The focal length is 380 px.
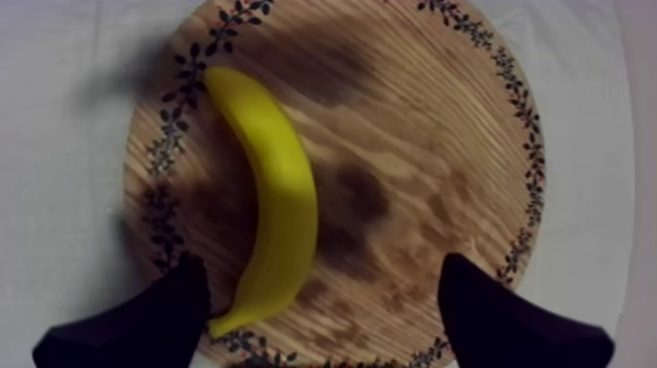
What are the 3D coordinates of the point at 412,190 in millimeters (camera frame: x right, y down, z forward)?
(47, 3, 245)

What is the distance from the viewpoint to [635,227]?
360 mm

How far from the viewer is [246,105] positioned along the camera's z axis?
182 millimetres

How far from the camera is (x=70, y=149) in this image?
0.173 m

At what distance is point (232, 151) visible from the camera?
0.204 m

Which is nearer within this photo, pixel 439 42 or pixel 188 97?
pixel 188 97

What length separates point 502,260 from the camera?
269mm

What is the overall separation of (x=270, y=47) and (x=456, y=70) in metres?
0.129

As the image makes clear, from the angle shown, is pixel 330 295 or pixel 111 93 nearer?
pixel 111 93

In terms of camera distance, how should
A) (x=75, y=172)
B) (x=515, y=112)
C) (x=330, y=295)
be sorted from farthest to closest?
(x=515, y=112) > (x=330, y=295) > (x=75, y=172)

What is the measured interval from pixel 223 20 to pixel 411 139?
0.138 metres

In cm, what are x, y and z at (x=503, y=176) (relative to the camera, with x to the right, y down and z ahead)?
(12.3, -0.7, 26.7)

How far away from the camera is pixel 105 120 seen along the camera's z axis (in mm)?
180

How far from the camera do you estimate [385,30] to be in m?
0.231

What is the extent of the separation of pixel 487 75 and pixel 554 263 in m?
0.184

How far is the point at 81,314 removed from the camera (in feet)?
0.589

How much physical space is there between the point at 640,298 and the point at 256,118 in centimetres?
49.1

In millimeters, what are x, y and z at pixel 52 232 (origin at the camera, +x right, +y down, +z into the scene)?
(-165, 27, 172)

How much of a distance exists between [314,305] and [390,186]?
8.9cm

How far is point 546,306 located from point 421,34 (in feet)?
0.873

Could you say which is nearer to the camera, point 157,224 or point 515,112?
point 157,224

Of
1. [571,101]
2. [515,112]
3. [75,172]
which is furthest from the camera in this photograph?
[571,101]

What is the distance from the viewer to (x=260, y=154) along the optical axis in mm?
185
